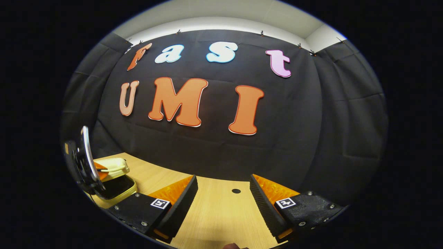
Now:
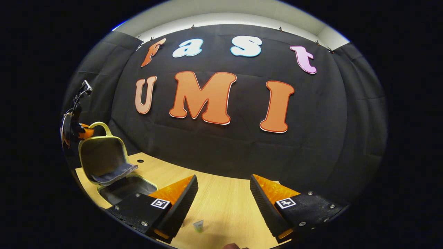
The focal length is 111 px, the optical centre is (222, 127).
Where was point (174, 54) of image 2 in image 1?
[156, 60]
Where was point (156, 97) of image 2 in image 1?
[138, 100]
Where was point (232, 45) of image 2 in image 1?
[209, 52]
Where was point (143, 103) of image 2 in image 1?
[126, 106]
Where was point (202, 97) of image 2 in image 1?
[177, 101]
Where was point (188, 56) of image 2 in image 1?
[168, 62]
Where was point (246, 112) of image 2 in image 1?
[215, 116]
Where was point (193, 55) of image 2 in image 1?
[173, 61]
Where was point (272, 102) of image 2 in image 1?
[241, 106]
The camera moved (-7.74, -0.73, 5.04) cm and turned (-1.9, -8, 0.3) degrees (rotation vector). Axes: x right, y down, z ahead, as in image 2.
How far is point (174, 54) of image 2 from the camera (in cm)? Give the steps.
Match in image 1: (156, 60)
Lens distortion: too large to triangulate
Depth ≈ 60.9 cm
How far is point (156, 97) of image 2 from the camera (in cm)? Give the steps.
Match in image 1: (138, 100)
Lens distortion: too large to triangulate
Depth ≈ 66.1 cm
